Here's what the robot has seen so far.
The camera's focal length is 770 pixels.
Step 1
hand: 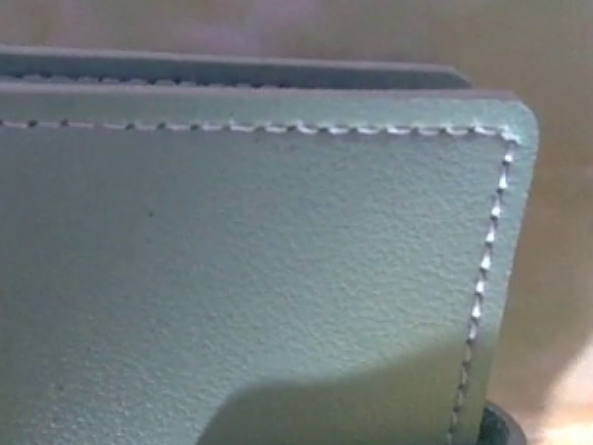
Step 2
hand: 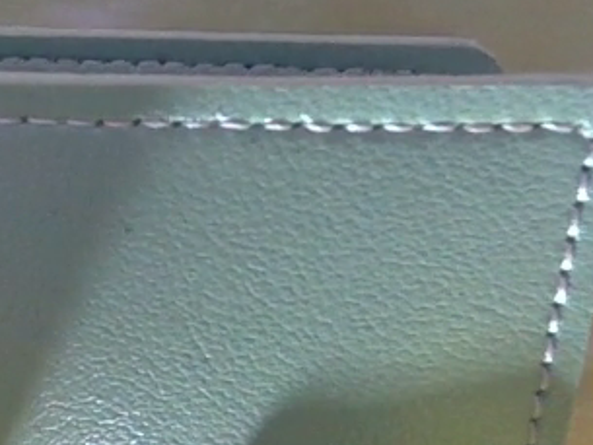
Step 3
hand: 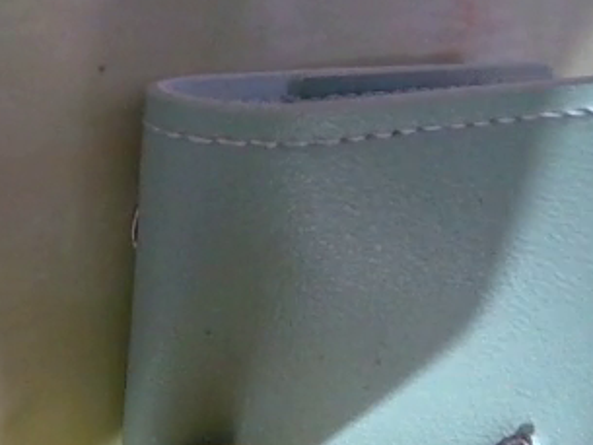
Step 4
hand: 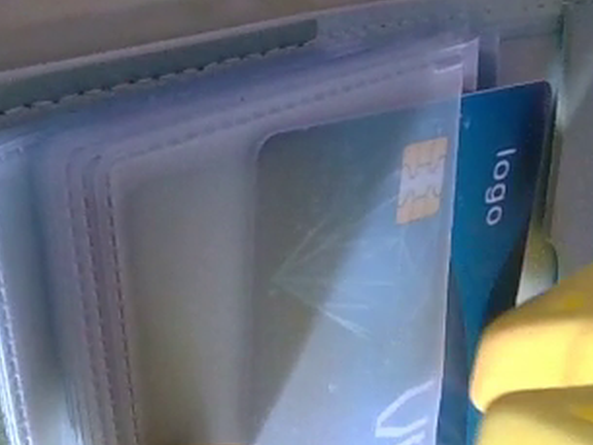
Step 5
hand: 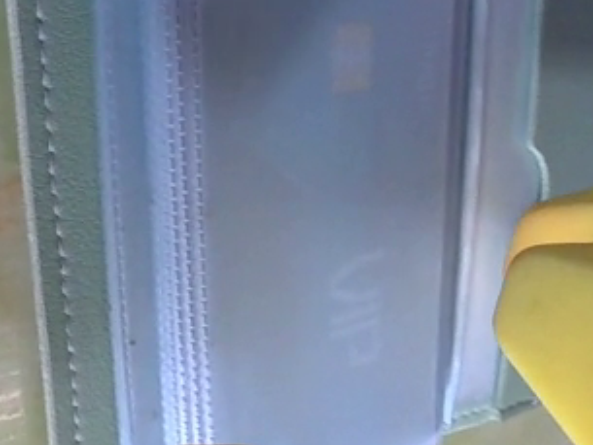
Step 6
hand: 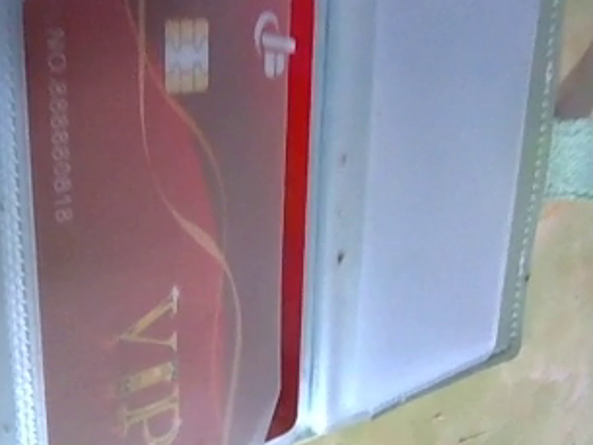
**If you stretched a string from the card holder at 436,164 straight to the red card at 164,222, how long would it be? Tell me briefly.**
Roughly 6.8 centimeters.

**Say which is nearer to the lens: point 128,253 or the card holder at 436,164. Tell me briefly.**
Should be point 128,253.

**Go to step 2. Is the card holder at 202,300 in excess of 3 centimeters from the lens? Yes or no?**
yes

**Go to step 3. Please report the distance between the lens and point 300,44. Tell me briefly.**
Estimated at 9.6 centimeters.

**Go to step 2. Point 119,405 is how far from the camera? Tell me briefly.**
About 7.0 centimeters.

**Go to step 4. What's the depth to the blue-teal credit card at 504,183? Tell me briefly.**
Roughly 11.6 centimeters.

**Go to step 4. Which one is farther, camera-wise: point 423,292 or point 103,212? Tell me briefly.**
Point 423,292 is farther.

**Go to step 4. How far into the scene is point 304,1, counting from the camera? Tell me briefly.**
I'd say 9.6 centimeters.

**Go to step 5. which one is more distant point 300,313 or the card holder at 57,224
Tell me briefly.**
That's point 300,313.

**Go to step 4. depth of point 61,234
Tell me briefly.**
I'd say 7.2 centimeters.

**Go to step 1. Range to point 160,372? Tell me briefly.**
Point 160,372 sits about 7.1 centimeters away.

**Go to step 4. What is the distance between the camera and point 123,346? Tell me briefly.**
Around 7.9 centimeters.

